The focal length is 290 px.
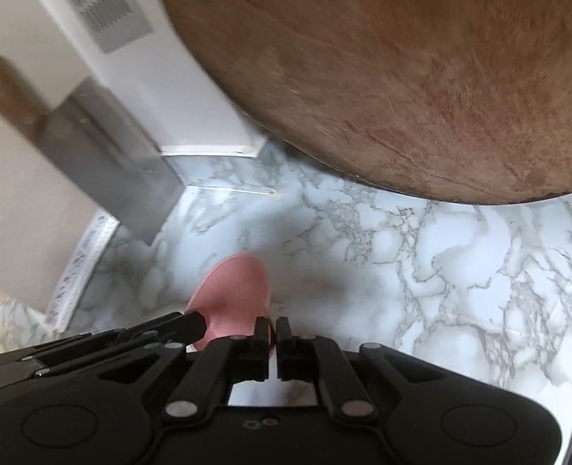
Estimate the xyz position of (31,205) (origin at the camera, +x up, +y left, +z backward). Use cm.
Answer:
(3.1, 23.9, -20.5)

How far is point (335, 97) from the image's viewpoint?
19.0 cm

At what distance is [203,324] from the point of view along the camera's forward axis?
16.8cm

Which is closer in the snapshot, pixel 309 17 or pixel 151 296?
pixel 309 17

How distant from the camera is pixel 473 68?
0.133 meters

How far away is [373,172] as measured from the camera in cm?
24.9

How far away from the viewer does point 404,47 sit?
140mm

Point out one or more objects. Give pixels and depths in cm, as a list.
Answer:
- cleaver [117, 149]: 27.0 cm
- round chopping board [417, 81]: 15.7 cm

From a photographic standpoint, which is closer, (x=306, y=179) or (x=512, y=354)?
(x=512, y=354)

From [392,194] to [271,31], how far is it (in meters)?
0.186

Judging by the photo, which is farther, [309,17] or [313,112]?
[313,112]

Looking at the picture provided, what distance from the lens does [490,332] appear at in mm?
183

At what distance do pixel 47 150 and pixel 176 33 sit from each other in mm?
162

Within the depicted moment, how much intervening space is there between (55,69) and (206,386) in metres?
0.309

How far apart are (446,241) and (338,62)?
172 mm

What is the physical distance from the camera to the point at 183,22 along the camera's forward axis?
0.150 meters

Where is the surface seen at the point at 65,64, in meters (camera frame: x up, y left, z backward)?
(0.172, 0.213, -0.198)

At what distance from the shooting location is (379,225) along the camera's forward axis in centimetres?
26.2
